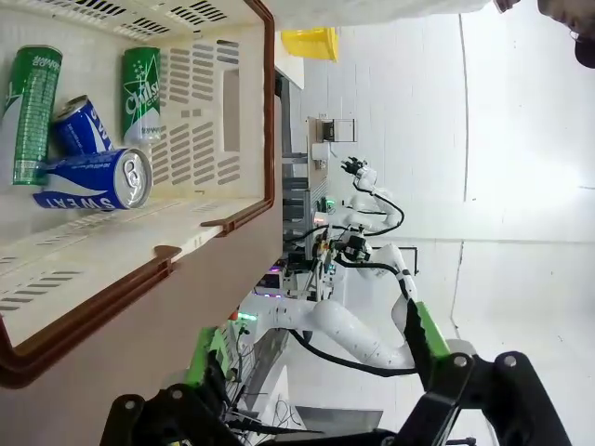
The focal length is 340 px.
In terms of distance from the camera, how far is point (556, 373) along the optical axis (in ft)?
9.984

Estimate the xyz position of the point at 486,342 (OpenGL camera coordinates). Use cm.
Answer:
(269.5, -162.0, -410.7)

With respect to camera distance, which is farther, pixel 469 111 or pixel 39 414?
pixel 469 111

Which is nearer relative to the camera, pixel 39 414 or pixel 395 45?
pixel 39 414

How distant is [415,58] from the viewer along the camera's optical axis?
3.934m

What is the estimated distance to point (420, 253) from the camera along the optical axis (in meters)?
4.737

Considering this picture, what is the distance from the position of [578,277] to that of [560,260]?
1.825ft

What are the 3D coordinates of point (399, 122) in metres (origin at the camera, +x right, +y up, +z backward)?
(1.358, 1.438, -4.236)

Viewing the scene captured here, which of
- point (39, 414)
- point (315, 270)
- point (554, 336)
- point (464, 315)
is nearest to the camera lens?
point (39, 414)

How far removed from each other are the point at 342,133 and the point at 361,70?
5.352 ft

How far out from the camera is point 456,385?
87 mm

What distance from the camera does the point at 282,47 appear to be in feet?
3.898

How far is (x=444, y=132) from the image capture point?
4.128 meters

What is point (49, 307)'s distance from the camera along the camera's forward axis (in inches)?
5.27

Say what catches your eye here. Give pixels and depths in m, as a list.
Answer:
- green can (140, 96): 0.373 m
- blue can (93, 179): 0.246 m

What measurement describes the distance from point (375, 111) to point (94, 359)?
447.8 cm

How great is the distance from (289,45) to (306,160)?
5.632ft

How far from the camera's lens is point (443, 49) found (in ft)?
12.472
